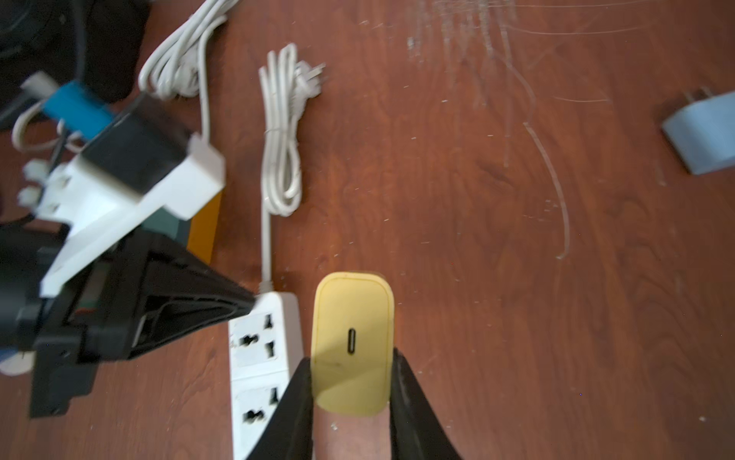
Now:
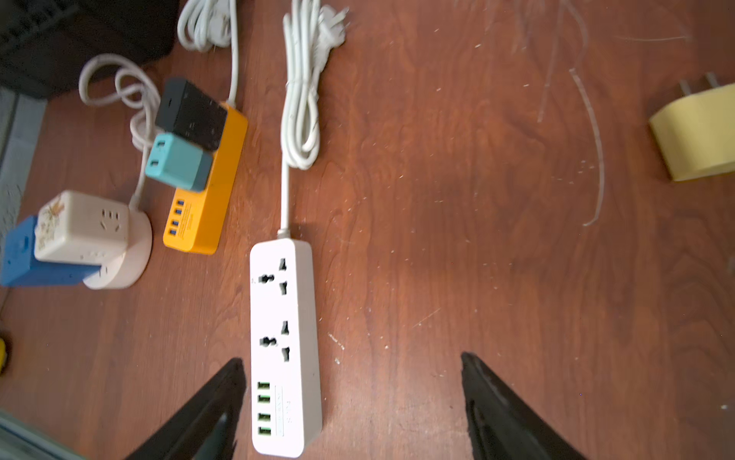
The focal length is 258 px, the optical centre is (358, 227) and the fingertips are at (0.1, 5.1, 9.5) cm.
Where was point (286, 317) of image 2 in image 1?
[274, 383]
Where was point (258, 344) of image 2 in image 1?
[240, 421]
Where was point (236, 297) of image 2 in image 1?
[208, 364]
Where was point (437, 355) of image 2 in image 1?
[442, 404]
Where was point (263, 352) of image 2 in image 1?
[247, 430]
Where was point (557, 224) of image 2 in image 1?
[535, 259]
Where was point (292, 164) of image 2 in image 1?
[273, 211]
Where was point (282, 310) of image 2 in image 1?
[269, 375]
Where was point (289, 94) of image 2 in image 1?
[268, 142]
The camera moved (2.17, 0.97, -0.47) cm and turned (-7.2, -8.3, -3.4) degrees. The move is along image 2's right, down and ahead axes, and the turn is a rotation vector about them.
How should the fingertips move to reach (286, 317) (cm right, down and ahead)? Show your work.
Match in image 1: (274, 383)
Lens distortion: small
Without the rotation = (274, 383) rotated by (7.2, 8.3, 3.4) degrees = (310, 333)
Disparity in x = 310 − 286 = 24 px
Pixels from centre = 310 − 358 = -48 px
Depth = (focal length × move right − pixels from centre × move ahead) / disparity = (258 × 2.17 − (-48) × (-0.47)) / 24 = (559.86 − 22.56) / 24 = 537.3 / 24 = 22.4 cm
Right of the camera ≈ -6.3 cm
Down from the camera ≈ 7.3 cm
From the fingertips = (right, down, depth) − fingertips = (-6.3, 7.3, 22.4) − (0.1, 5.1, 9.5) = (-6.4, 2.2, 12.9) cm
Would closing now pinch that exact spot? no
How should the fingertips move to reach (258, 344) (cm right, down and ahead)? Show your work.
Match in image 1: (240, 421)
Lens distortion: small
Without the rotation = (240, 421) rotated by (7.2, 8.3, 3.4) degrees = (281, 361)
Disparity in x = 281 − 258 = 23 px
Pixels from centre = 281 − 358 = -77 px
Depth = (focal length × move right − pixels from centre × move ahead) / disparity = (258 × 2.17 − (-77) × (-0.47)) / 23 = (559.86 − 36.19) / 23 = 523.67 / 23 = 22.8 cm
Right of the camera ≈ -8.8 cm
Down from the camera ≈ 9.6 cm
From the fingertips = (right, down, depth) − fingertips = (-8.8, 9.6, 22.8) − (0.1, 5.1, 9.5) = (-8.9, 4.5, 13.3) cm
Would closing now pinch that exact spot? no
